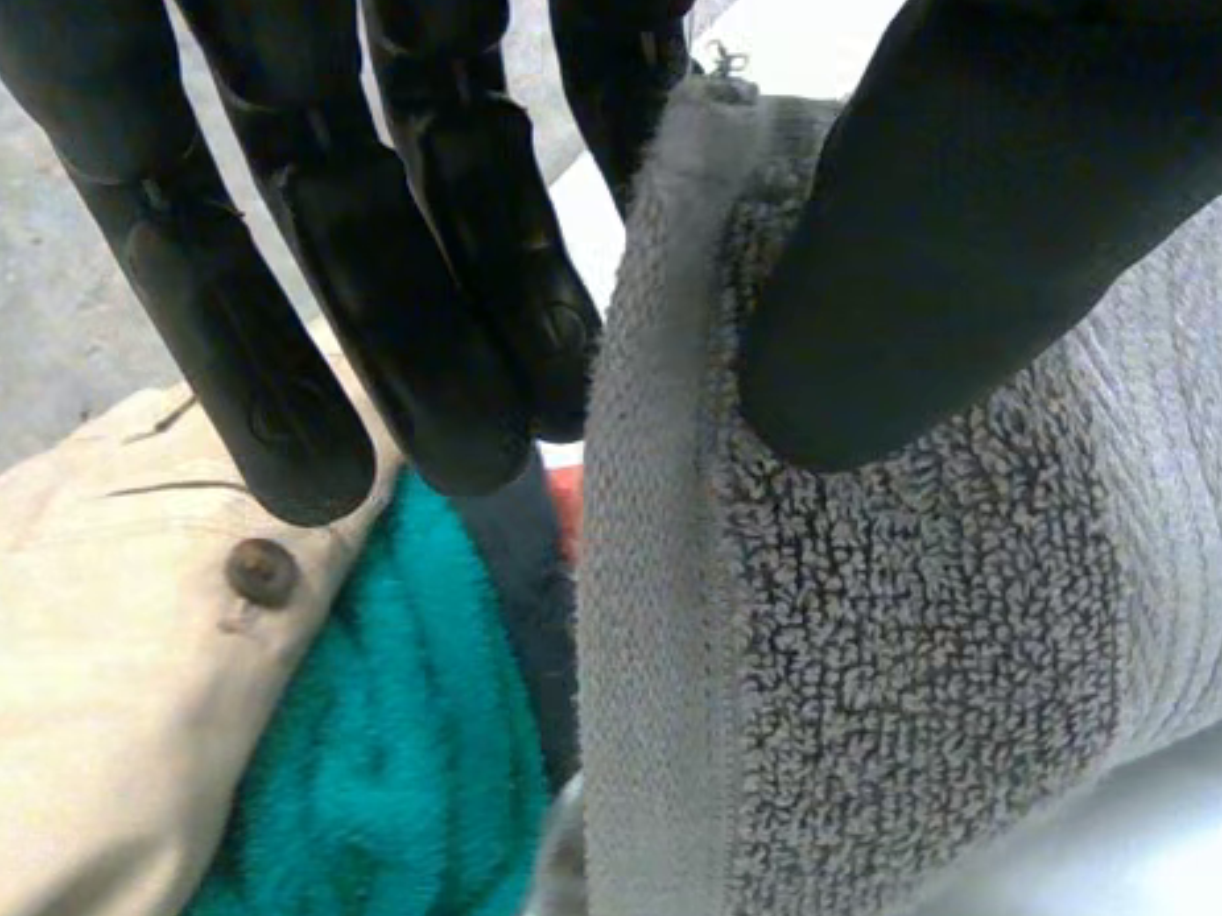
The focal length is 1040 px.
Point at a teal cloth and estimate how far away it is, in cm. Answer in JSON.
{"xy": [360, 843], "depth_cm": 22.3}
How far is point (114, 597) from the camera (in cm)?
21.9
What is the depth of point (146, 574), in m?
0.221
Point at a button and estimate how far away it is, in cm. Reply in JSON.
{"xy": [262, 571], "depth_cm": 22.5}
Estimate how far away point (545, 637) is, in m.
0.276
